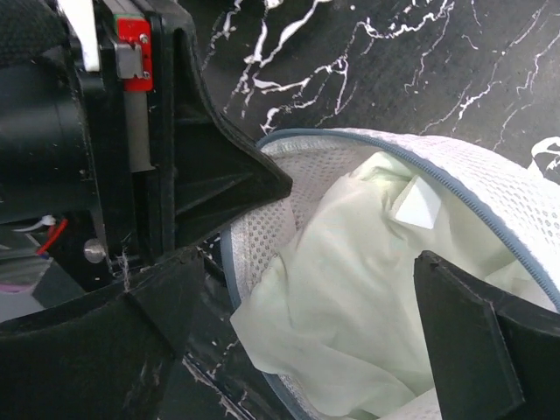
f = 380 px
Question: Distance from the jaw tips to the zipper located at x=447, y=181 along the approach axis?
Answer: roughly 15 millimetres

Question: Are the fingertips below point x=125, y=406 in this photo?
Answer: no

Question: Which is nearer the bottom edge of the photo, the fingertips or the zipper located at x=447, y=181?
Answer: the fingertips

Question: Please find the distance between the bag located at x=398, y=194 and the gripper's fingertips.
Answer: roughly 46 millimetres

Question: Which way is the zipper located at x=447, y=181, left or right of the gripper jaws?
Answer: right

